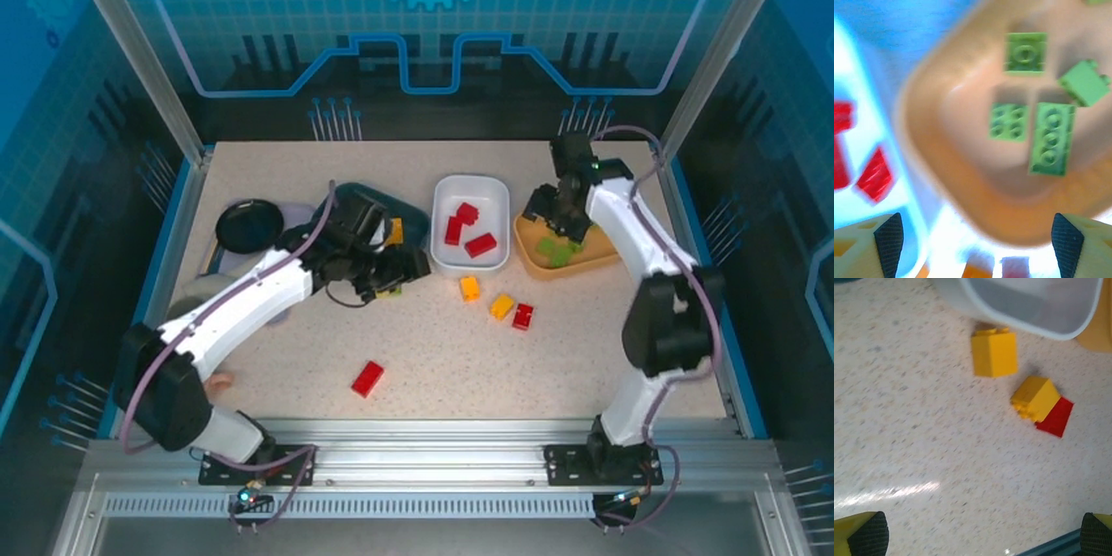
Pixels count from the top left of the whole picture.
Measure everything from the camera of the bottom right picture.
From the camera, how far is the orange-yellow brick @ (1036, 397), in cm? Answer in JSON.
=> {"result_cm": 29.1}
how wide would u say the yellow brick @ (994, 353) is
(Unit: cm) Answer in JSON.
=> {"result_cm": 4.3}
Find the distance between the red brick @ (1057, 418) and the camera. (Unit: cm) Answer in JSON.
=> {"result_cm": 33.2}
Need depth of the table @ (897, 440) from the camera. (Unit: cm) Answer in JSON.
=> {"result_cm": 24.5}
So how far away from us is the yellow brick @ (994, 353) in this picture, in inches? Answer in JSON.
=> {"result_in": 9.7}
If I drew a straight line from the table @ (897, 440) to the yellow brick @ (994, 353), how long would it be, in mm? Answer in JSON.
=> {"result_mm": 118}
